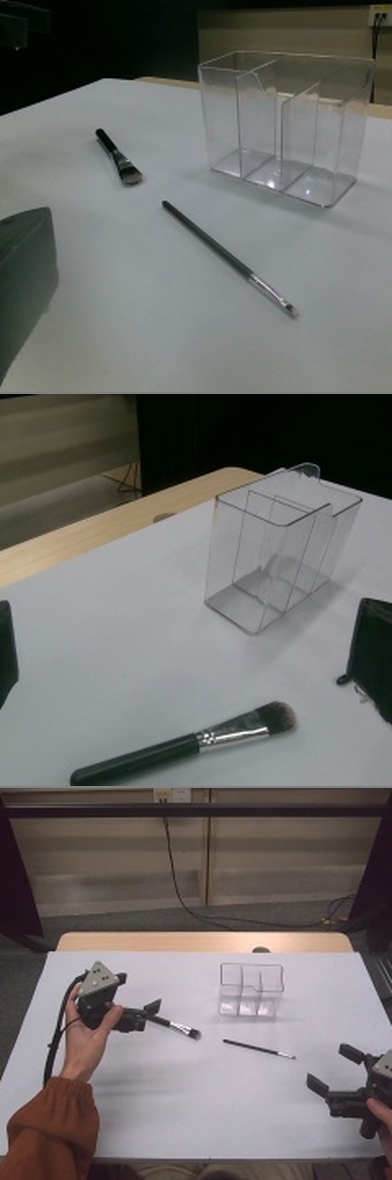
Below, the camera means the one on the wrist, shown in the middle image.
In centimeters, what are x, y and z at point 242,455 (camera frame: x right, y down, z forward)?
(13.6, -40.9, 110.5)

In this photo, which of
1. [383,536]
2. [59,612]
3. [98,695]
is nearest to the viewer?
[98,695]

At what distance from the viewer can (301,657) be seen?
0.284 m

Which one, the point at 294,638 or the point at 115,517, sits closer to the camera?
the point at 294,638

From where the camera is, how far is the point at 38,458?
4.479 feet

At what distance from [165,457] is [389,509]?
37.36 inches

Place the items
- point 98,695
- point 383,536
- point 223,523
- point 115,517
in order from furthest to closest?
point 115,517 → point 383,536 → point 223,523 → point 98,695

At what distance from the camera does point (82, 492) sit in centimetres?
186.9

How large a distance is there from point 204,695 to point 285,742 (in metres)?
0.057

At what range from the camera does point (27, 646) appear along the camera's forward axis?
10.33 inches

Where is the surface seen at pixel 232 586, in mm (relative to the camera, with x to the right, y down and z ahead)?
(28, -3, 291)

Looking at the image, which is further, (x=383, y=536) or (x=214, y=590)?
(x=383, y=536)

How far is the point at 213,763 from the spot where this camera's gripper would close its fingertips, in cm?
13.5

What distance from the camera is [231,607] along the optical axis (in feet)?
0.992

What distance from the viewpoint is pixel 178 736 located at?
221 millimetres

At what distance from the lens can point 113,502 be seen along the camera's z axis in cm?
183.9

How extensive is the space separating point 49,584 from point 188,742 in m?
0.203

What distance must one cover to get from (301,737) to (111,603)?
7.10 inches

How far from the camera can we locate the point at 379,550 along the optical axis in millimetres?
425

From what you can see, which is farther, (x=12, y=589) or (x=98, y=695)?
(x=12, y=589)

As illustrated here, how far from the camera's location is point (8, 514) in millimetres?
1633

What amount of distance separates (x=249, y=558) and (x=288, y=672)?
0.089 m

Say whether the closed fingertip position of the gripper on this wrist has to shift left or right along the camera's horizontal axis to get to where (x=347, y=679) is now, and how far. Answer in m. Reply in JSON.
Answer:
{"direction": "right", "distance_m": 0.112}

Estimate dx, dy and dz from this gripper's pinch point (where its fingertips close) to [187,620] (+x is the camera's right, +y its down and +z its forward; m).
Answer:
(-0.002, 0.018, 0.191)

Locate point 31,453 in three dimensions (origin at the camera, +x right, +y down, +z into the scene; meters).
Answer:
(-0.655, -0.546, 1.336)

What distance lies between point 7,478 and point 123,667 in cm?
134.8

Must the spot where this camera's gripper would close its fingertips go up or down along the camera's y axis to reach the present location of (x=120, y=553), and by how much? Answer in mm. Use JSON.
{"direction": "up", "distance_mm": 48}
